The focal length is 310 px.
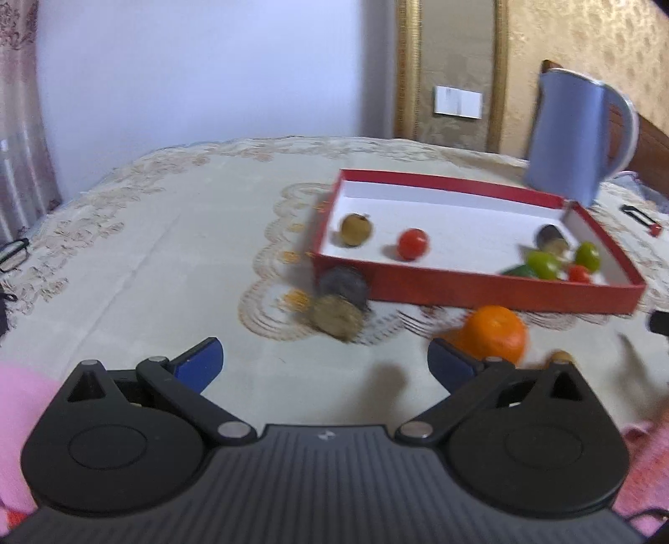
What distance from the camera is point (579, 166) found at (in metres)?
0.361

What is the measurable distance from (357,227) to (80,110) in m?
1.071

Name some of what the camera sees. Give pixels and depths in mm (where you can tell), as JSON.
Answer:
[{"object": "small brown fruit", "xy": [560, 358]}, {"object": "tray", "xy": [460, 287], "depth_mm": 193}]

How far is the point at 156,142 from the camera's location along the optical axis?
825 millimetres

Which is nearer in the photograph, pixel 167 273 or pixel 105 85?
pixel 167 273

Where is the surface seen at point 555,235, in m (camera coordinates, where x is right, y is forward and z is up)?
(0.214, 0.234, 0.028)

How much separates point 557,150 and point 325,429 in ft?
1.759

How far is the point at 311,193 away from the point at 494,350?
11.25 inches

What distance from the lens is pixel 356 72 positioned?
811mm

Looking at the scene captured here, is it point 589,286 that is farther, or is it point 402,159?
point 402,159

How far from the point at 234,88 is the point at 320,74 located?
256mm

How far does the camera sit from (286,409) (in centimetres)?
14.4

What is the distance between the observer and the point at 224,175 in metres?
0.440

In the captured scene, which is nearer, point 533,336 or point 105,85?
point 533,336

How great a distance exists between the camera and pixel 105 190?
0.436m

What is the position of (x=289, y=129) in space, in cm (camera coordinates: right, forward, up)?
(-11.7, 88.3, 41.1)

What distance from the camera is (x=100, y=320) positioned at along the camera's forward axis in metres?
0.187

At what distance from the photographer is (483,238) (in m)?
0.282
